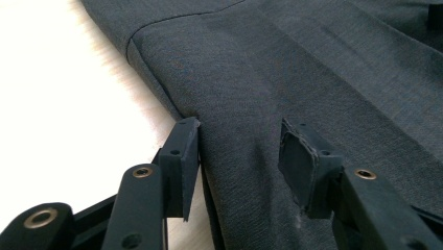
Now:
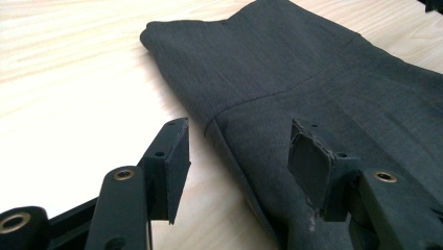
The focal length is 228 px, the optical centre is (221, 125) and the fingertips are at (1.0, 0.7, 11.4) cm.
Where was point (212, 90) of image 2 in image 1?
[132, 14]
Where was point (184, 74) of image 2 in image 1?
[106, 5]
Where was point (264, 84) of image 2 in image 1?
[191, 6]
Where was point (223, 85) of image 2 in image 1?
[145, 10]
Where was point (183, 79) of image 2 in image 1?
[104, 10]
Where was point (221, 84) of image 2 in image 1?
[144, 9]
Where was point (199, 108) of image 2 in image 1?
[118, 33]
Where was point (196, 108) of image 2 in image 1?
[116, 34]
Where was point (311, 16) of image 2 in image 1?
out of view
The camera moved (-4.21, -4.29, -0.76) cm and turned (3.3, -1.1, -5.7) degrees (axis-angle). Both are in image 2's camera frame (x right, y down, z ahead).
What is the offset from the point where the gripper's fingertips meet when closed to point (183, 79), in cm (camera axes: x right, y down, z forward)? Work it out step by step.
Match in image 1: (104, 10)
Lens distortion: small
Without the rotation = (104, 10) rotated by (-3.3, 1.1, 5.7) degrees = (123, 17)
Disparity in y = 17 - 79 = -62 px
Pixels from centre = 17 - 125 = -108 px
Depth = (focal length * move down - pixels from centre * move ahead) / disparity = (228 * (-4.29) - (-108) * (-0.76)) / (-62) = (-978.12 - 82.08) / (-62) = -1060.2 / (-62) = 17.1 cm
Right of the camera = (x - centre x) * depth / focal length = (183 - 221) * 17.1 / 228 = -2.9 cm
Down from the camera = (y - centre y) * depth / focal length = (79 - 125) * 17.1 / 228 = -3.5 cm
From the fingertips = (right, down, depth) - fingertips = (-2.9, -3.5, 17.1) - (1.0, 0.7, 11.4) = (-3.9, -4.2, 5.7) cm
Would closing now pinch that exact spot? no
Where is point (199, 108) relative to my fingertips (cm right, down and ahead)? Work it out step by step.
Match in image 1: (118, 33)
Lens distortion: small
Without the rotation = (118, 33) rotated by (-3.3, 1.1, 5.7) degrees = (134, 39)
Disparity in y = 39 - 108 = -69 px
Pixels from centre = 39 - 125 = -86 px
Depth = (focal length * move down - pixels from centre * move ahead) / disparity = (228 * (-4.29) - (-86) * (-0.76)) / (-69) = (-978.12 - 65.36) / (-69) = -1043.48 / (-69) = 15.1 cm
Right of the camera = (x - centre x) * depth / focal length = (199 - 221) * 15.1 / 228 = -1.5 cm
Down from the camera = (y - centre y) * depth / focal length = (108 - 125) * 15.1 / 228 = -1.1 cm
From the fingertips = (right, down, depth) - fingertips = (-1.5, -1.1, 15.1) - (1.0, 0.7, 11.4) = (-2.5, -1.8, 3.7) cm
Would closing now pinch that exact spot? no
